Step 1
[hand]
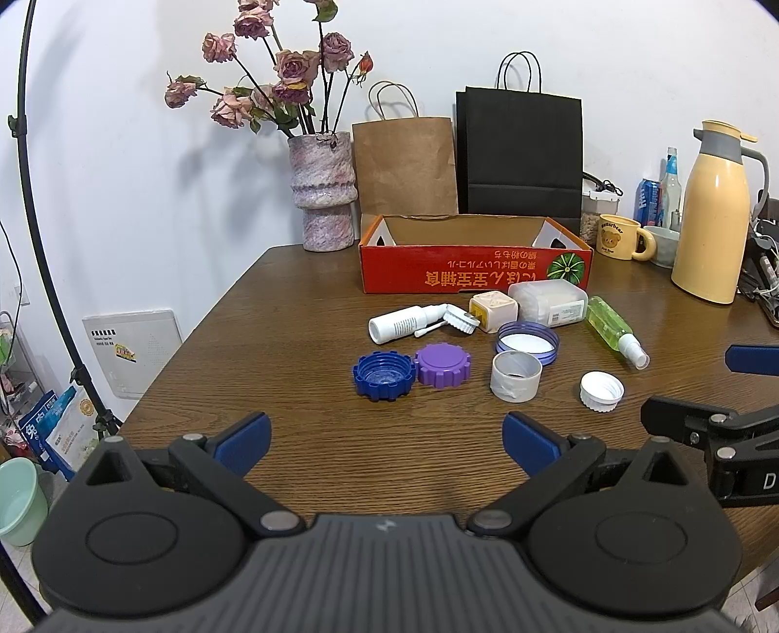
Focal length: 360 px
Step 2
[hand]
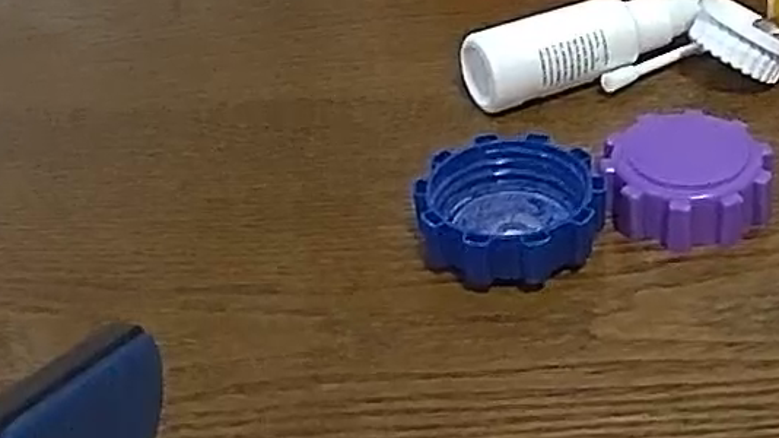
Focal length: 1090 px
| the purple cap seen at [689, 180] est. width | 4.9 centimeters. |
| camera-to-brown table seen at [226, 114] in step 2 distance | 39.6 centimeters. |
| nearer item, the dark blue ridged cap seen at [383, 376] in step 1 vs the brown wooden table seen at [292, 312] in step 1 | The dark blue ridged cap. |
